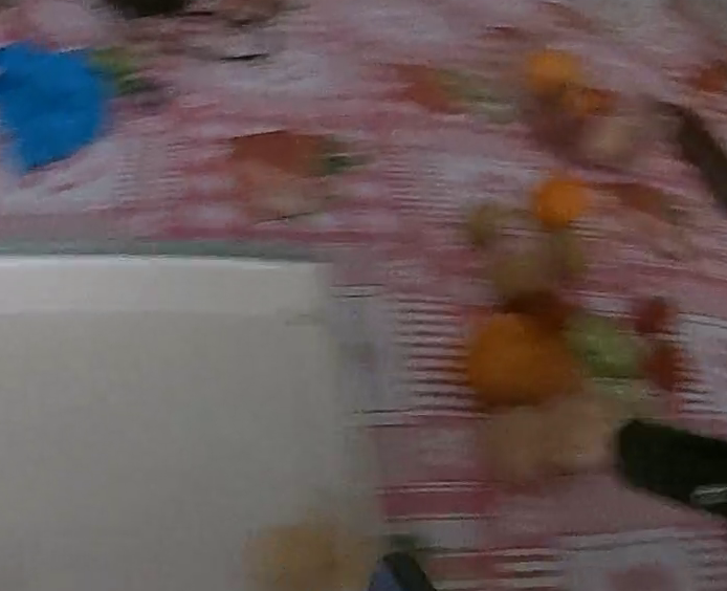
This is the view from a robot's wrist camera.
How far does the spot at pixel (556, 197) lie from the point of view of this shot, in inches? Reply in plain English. From where the picture was taken, the spot at pixel (556, 197) is about 13.6 inches away.
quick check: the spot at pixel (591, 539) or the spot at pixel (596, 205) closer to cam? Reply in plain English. Between the spot at pixel (596, 205) and the spot at pixel (591, 539), the nearer to the camera turns out to be the spot at pixel (591, 539).
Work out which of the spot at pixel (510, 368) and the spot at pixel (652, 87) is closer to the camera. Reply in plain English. Between the spot at pixel (510, 368) and the spot at pixel (652, 87), the one more in the foreground is the spot at pixel (510, 368).
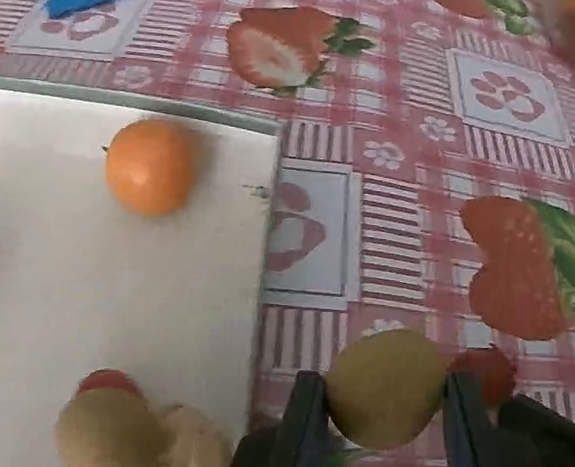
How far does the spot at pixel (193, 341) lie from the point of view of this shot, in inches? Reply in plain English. From where the picture was taken, the spot at pixel (193, 341) is about 7.1 inches away.
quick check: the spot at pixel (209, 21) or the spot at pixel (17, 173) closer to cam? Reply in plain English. Between the spot at pixel (17, 173) and the spot at pixel (209, 21), the nearer to the camera turns out to be the spot at pixel (17, 173).
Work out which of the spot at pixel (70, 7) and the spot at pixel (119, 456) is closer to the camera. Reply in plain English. Between the spot at pixel (70, 7) and the spot at pixel (119, 456), the one more in the foreground is the spot at pixel (119, 456).
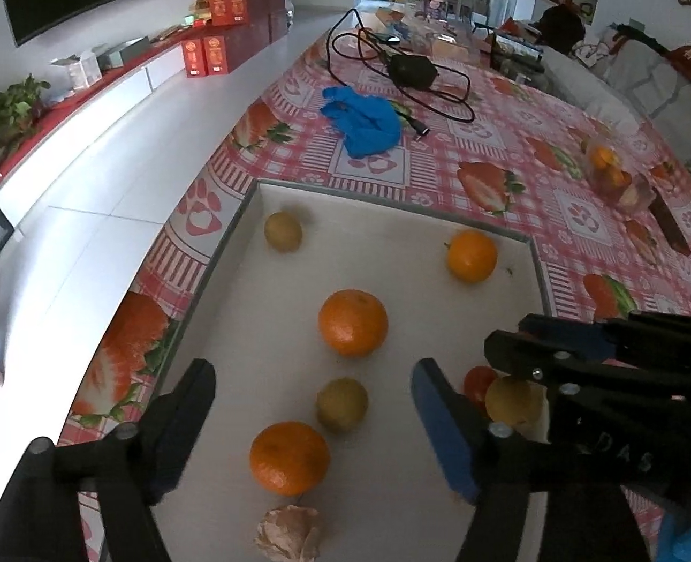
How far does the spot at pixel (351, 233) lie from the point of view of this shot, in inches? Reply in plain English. From where the picture was taken, the spot at pixel (351, 233) is about 9.5 inches away.
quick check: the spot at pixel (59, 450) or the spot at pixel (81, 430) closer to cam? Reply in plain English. Between the spot at pixel (81, 430) and the spot at pixel (59, 450), the nearer to the camera turns out to be the spot at pixel (59, 450).
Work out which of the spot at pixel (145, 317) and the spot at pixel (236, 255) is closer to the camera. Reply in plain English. Between the spot at pixel (145, 317) and the spot at pixel (236, 255), the one more in the foreground is the spot at pixel (145, 317).
